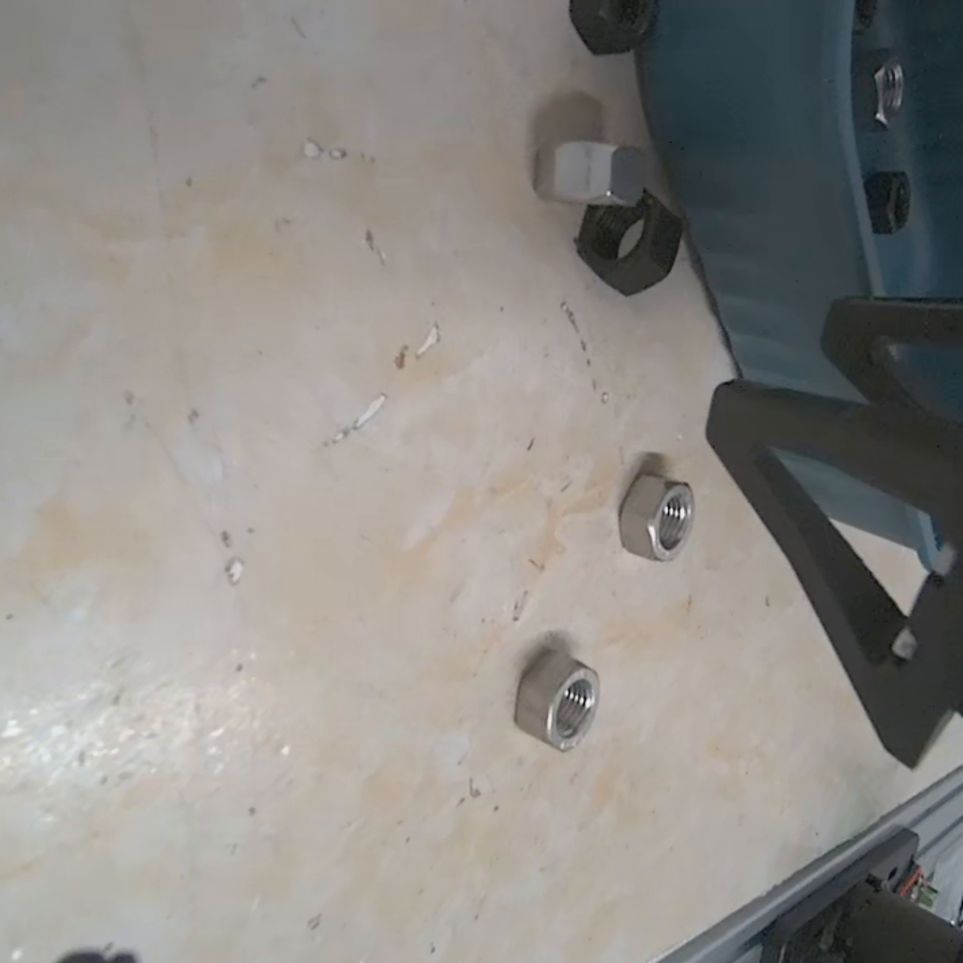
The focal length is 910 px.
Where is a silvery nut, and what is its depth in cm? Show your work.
Location: (584, 169)
Edges: (535, 172), (646, 172)
Size in the image = 646 - 535 = 111 px
Actual size ~ 2.8 cm
Depth = focal length * actual size / size in the image = 910 * 2.8 / 111 = 23.0 cm
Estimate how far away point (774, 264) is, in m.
0.246
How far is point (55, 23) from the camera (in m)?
0.140
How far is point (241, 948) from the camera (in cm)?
20.4
